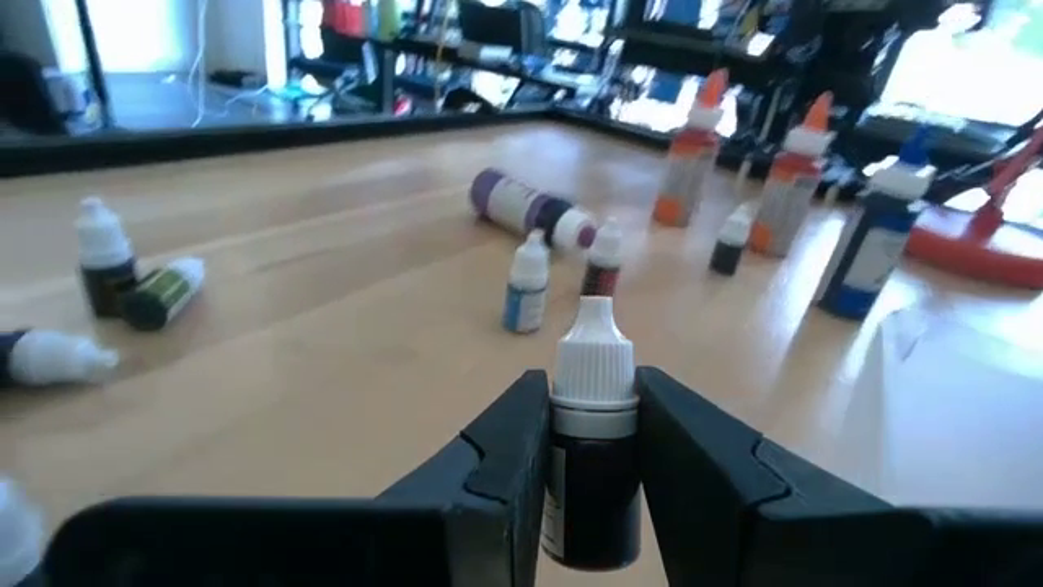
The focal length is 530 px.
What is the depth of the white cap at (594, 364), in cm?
9.8
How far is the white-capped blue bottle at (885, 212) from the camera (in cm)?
29.9
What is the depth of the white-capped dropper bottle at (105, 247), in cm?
21.3
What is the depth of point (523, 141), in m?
0.664
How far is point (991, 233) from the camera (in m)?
0.497
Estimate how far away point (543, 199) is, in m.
0.351
